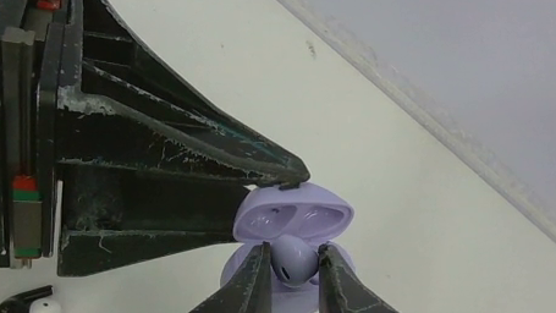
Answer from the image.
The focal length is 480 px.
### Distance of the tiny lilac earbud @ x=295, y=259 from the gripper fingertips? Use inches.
0.1 inches

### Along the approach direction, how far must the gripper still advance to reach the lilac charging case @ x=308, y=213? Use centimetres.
2.0 centimetres

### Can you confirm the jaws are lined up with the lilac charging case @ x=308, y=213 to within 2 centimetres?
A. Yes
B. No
A

